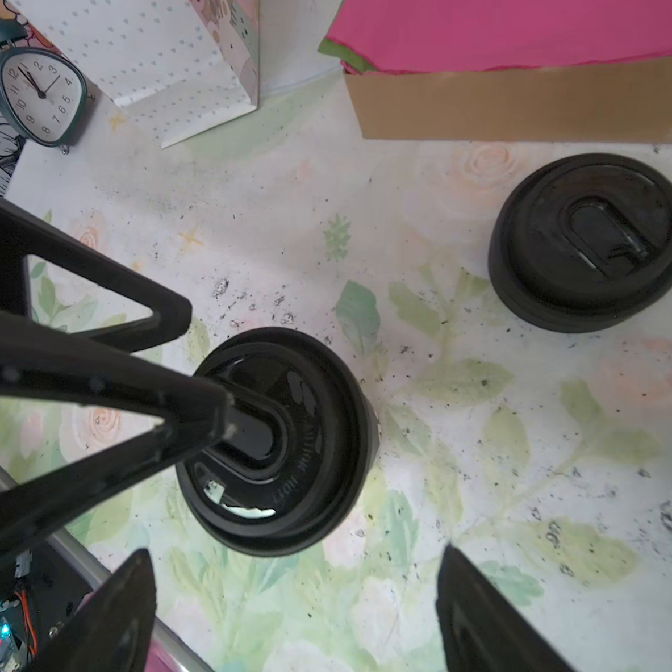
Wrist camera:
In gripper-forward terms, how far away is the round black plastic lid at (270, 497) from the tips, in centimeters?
4.2cm
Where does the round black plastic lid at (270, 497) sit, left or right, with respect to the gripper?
left
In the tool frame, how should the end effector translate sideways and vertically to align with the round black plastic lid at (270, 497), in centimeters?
left 1.1cm, then down 2.3cm
